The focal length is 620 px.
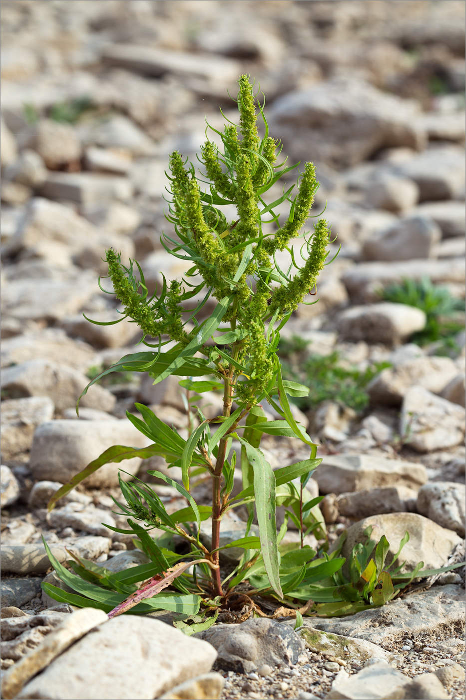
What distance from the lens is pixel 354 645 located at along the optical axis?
1965mm

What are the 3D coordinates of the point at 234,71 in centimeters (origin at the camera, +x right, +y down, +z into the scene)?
(4, -590, 1309)

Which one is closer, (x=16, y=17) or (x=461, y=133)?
(x=461, y=133)

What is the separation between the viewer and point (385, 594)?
221 cm

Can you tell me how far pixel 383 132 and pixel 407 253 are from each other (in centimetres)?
392

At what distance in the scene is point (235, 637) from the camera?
6.09 ft

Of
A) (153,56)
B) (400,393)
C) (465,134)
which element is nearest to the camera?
(400,393)

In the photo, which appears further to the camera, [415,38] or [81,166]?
[415,38]

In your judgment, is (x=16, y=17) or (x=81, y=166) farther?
(x=16, y=17)

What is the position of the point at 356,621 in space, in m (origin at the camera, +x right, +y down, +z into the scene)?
(0.44, 0.95, 2.17)

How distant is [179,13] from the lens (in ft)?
55.7

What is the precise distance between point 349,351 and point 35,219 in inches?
142

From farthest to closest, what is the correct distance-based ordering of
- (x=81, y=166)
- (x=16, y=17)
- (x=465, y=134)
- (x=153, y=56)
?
(x=16, y=17)
(x=153, y=56)
(x=465, y=134)
(x=81, y=166)

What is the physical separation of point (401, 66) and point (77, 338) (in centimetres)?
1104

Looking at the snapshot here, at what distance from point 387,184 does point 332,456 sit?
5.51 metres

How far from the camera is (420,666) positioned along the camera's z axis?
1.90 m

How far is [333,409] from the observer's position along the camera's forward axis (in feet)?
13.3

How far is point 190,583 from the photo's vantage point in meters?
2.23

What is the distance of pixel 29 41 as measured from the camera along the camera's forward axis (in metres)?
13.8

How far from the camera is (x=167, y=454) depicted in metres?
2.13

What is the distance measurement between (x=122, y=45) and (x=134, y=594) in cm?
1392

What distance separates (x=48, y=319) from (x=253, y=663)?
3892 millimetres

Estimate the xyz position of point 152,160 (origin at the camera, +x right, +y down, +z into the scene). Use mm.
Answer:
(-1209, -2843, 9281)
